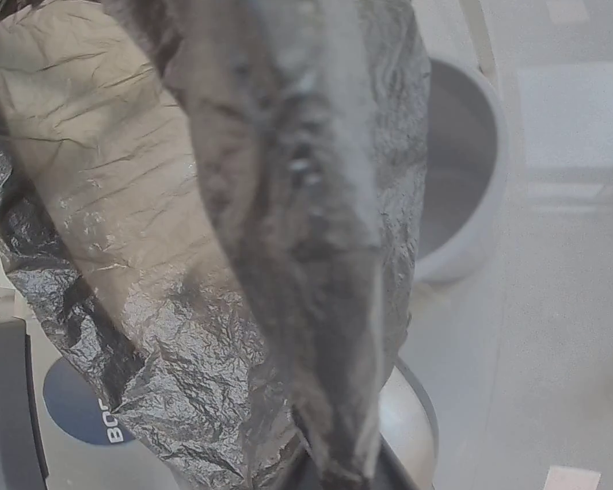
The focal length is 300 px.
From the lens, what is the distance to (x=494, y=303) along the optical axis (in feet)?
1.164

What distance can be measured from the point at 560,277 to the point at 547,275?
19 millimetres

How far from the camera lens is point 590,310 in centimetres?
27.1

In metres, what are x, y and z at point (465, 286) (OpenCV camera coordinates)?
(0.226, 0.057, 0.385)

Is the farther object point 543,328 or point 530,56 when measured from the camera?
point 530,56

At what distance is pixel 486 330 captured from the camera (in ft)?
1.162

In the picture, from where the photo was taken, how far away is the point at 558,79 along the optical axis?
339 millimetres

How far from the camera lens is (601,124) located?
11.47 inches

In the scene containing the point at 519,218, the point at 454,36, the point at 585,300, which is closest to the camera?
the point at 585,300

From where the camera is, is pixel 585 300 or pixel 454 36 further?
pixel 454 36

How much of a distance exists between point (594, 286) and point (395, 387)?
30.8 cm

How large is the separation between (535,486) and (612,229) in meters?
0.366

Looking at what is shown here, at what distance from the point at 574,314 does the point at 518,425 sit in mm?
166

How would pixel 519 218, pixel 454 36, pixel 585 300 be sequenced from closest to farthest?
pixel 585 300, pixel 519 218, pixel 454 36

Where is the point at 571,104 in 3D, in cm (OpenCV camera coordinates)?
(39.1, -22.3, 32.3)

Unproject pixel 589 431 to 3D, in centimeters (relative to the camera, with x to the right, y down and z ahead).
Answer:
(35.7, 23.4, 23.3)

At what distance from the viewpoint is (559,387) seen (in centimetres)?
27.5

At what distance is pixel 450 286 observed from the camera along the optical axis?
39.9 cm

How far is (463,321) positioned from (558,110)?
0.356 meters

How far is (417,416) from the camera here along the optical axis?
0.200 meters

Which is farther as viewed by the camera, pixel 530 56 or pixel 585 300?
pixel 530 56

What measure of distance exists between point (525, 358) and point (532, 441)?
0.118 metres

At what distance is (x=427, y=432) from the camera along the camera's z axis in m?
0.196
